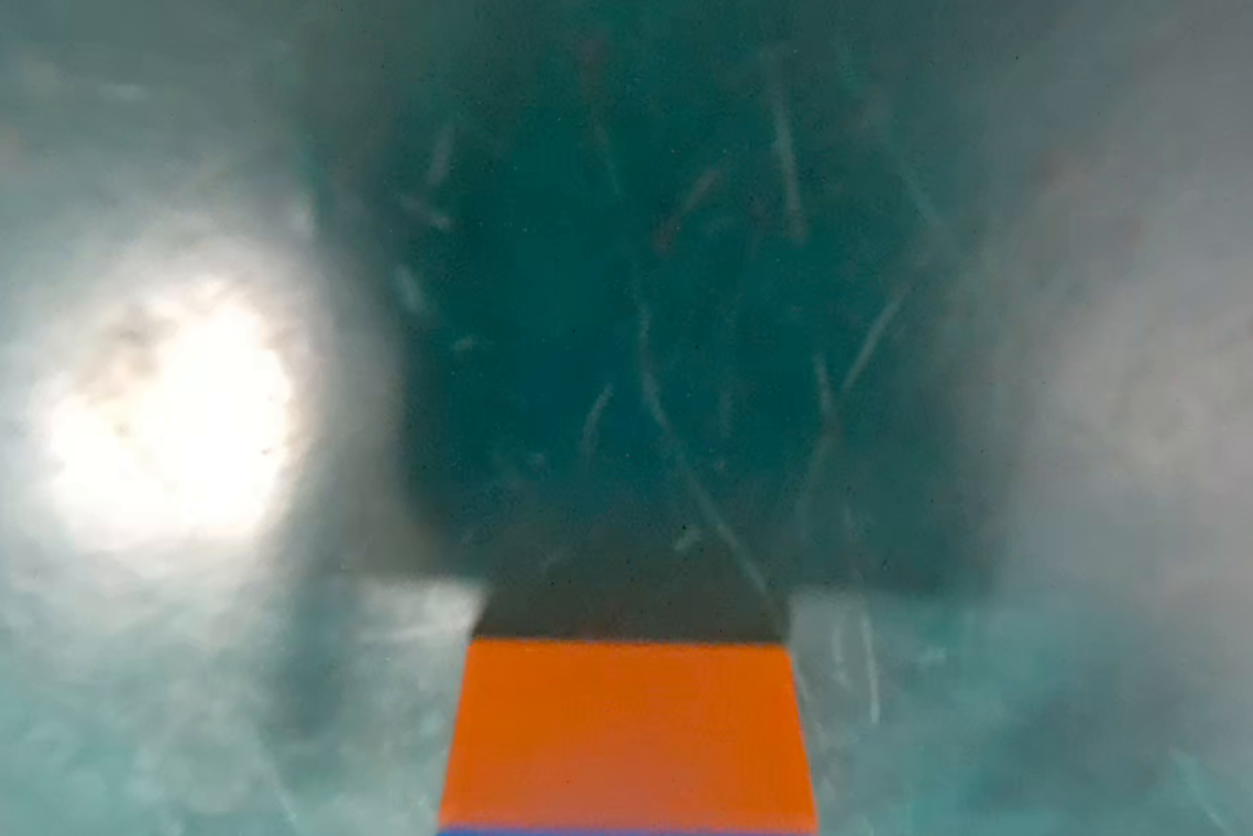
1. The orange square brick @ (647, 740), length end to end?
close to 1.2 in
